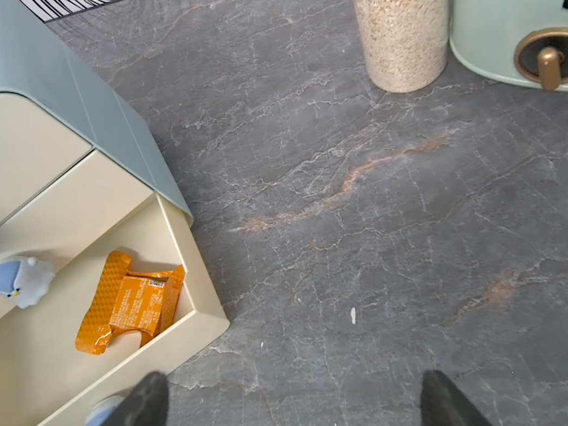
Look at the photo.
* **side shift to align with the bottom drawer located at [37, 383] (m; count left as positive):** +0.196
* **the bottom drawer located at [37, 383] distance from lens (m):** 0.278
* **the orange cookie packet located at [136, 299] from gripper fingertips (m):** 0.203
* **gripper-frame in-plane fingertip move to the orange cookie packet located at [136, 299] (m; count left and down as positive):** [+0.114, +0.103]
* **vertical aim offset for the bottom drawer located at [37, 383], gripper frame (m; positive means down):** +0.169
